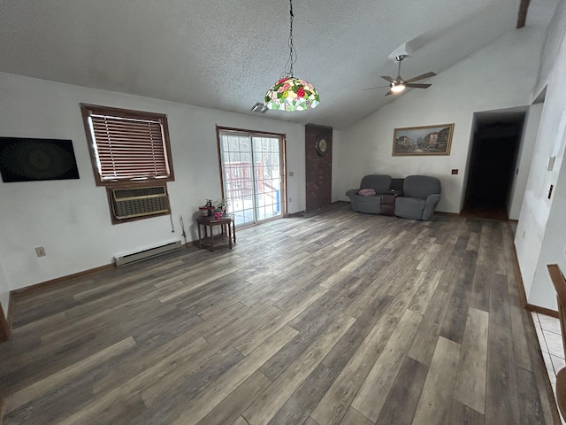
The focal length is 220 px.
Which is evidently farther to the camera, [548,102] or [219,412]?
[548,102]

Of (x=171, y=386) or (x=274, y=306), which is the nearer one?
(x=171, y=386)

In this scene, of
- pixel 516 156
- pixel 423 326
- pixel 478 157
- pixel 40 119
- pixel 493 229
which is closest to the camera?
pixel 423 326

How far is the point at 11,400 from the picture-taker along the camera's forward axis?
1368mm

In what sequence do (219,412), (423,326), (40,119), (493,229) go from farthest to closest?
(493,229)
(40,119)
(423,326)
(219,412)

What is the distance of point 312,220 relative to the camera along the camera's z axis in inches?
209

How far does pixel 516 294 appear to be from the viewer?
2.26m

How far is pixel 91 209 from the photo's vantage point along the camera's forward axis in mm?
2846

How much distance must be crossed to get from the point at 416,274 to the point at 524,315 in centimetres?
90

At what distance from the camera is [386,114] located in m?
5.90

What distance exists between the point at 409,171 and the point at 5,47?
6.85 m

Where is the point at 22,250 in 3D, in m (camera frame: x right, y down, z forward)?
(-2.84, 0.41, 2.45)

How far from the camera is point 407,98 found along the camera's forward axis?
5504mm

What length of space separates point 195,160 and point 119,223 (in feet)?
4.70

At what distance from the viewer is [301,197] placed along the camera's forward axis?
19.6 feet

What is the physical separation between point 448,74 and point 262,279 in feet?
19.2

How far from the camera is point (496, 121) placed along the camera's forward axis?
603cm

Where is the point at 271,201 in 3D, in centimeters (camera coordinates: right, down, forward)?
(-28, -26, 529)

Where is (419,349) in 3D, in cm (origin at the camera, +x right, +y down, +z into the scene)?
(101, 101, 166)

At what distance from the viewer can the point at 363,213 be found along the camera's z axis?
5715 mm

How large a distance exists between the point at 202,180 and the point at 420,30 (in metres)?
3.99

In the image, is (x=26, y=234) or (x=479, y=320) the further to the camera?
(x=26, y=234)

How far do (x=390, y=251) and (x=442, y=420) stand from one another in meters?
2.39
